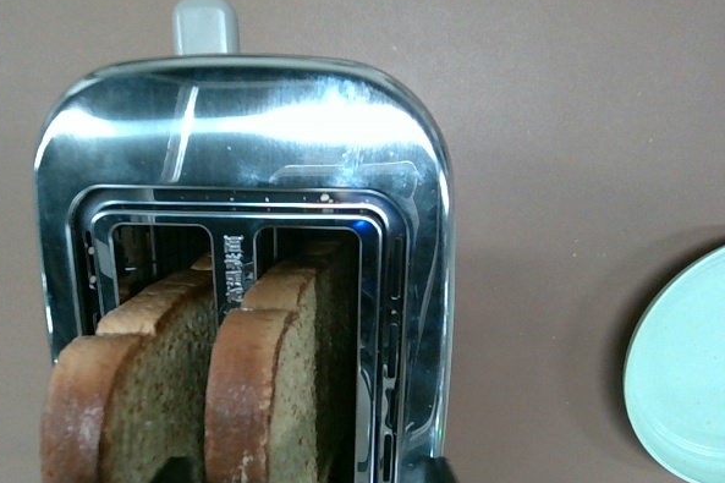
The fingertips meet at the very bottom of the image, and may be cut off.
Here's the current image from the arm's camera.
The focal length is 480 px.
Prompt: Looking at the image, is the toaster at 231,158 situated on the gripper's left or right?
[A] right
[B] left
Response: B

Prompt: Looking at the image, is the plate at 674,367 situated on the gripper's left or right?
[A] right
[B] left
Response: A

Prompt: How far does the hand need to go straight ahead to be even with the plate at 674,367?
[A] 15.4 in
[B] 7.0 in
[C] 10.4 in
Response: B

